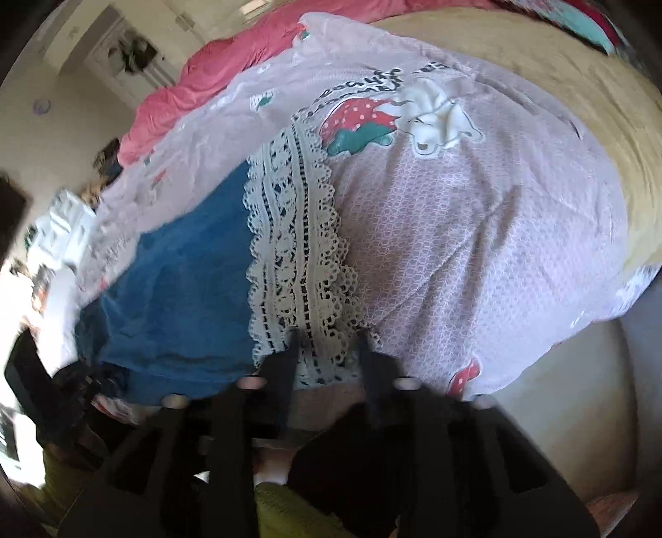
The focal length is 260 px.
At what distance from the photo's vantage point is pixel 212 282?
0.641ft

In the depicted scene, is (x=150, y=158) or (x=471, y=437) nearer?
(x=471, y=437)

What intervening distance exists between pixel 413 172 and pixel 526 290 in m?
0.104

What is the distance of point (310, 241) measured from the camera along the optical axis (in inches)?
6.13

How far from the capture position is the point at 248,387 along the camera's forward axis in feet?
0.248

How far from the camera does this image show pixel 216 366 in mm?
164

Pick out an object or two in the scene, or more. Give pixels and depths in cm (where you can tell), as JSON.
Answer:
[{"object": "blue leg", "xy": [178, 298], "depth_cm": 20.7}, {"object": "lace hem", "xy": [298, 231]}]

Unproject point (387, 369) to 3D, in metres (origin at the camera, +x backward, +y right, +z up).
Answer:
(-0.088, 0.022, -0.036)

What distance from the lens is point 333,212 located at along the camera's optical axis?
0.157 m

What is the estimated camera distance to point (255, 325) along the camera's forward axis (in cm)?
15.4

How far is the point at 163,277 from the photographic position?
228mm

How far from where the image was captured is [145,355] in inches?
7.64

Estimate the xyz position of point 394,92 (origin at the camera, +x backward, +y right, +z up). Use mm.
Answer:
(-219, 71, 197)

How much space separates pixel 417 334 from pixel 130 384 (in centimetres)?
29.9

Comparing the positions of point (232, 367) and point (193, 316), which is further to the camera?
point (193, 316)

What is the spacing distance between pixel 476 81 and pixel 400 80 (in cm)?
9.1

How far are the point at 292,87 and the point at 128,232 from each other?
0.423 m

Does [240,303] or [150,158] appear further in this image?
[150,158]
